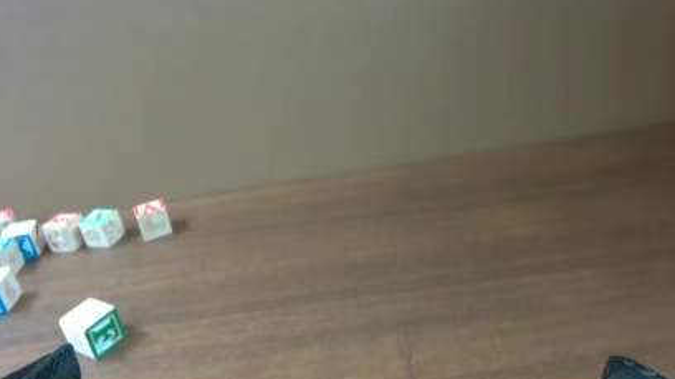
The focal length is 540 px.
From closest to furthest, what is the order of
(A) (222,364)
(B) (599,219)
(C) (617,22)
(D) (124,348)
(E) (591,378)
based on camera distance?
(E) (591,378), (A) (222,364), (D) (124,348), (B) (599,219), (C) (617,22)

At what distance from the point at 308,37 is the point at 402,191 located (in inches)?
7.71

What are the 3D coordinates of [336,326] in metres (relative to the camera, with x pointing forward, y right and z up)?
(0.398, 0.000, -0.101)

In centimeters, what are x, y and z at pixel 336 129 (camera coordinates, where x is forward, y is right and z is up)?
(62.8, -0.1, 7.0)

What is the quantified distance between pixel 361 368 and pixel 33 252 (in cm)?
38.4

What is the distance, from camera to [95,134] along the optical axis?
1.969 feet

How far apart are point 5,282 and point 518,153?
54.7cm

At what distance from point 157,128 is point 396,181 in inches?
10.85

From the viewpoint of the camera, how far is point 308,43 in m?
0.584

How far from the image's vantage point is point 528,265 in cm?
43.5

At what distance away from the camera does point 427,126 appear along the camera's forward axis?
25.13 inches

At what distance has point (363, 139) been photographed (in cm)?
63.7

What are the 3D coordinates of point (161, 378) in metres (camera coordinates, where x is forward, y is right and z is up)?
(0.374, -0.122, -0.131)

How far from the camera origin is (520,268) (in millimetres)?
432

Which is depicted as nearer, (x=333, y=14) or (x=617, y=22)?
(x=333, y=14)

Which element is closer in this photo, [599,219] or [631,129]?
[599,219]

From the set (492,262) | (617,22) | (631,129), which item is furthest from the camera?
(631,129)

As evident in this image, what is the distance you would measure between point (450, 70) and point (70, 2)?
41.2 centimetres

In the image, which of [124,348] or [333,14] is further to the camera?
[333,14]

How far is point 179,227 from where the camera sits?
57.7 centimetres

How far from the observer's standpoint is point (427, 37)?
1.949 ft

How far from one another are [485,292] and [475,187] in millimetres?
179

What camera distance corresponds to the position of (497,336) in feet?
1.206
